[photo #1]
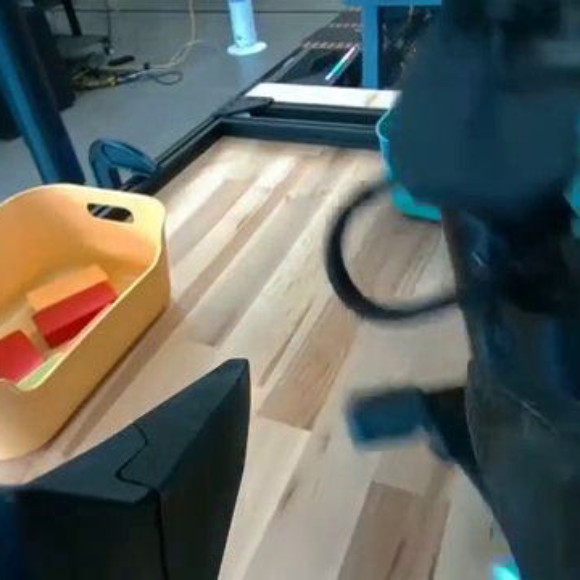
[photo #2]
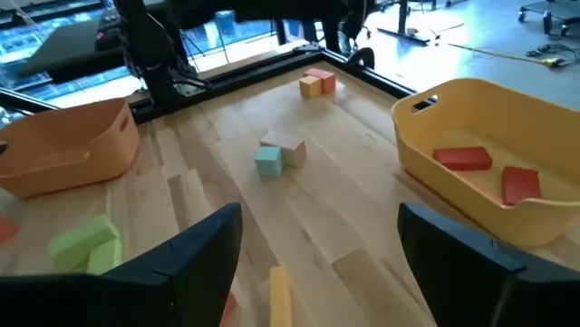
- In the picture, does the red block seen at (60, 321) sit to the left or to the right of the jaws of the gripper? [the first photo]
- left
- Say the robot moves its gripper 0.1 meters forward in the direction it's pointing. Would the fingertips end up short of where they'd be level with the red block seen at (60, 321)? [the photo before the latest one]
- yes
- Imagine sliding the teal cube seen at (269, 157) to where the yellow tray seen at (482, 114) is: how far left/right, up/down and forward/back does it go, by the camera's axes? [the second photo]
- right by 0.282 meters, then up by 0.056 meters, then back by 0.009 meters
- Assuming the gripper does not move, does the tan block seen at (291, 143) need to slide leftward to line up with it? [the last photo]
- no
